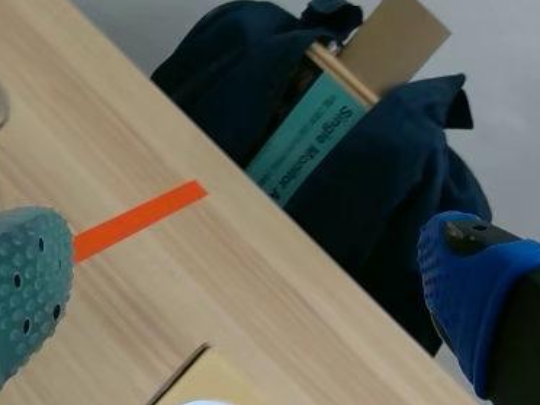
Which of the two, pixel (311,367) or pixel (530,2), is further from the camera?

Pixel (530,2)

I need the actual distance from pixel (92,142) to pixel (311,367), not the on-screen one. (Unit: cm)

26.7 cm

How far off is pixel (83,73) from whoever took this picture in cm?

55.4 cm

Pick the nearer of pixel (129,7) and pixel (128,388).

Pixel (128,388)

